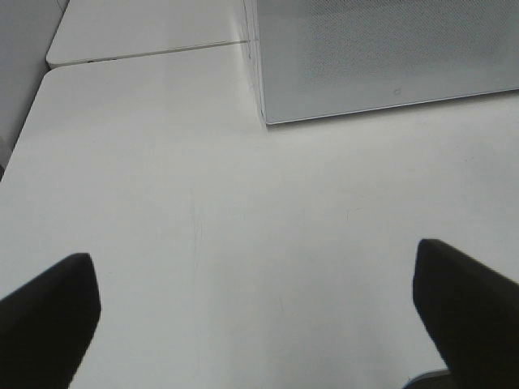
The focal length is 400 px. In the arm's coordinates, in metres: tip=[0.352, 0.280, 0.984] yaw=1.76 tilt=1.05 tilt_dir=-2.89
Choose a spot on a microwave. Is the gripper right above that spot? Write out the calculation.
Microwave: at (328, 57)
Where the gripper would land: below the image
Offset right in the image ≈ 0.069 m
Offset up in the image ≈ 0.348 m
Image right, in the arm's axes = (cos(yaw), sin(yaw)) = (cos(1.76), sin(1.76)) = (-0.188, 0.982)
Image up, in the arm's axes = (-sin(yaw), cos(yaw)) = (-0.982, -0.188)
Move = offset right × image right + offset up × image up = 0.069 × (-0.188, 0.982) + 0.348 × (-0.982, -0.188) = (-0.355, 0.002) m
Goal = tip + move = (0.352, 0.280) + (-0.355, 0.002) = (-0.003, 0.282) m
Length of the move = √((-0.355)² + 0.002²) = 0.355 m
Lined up (within 0.02 m)? 0.355 ≥ 0.02, so no
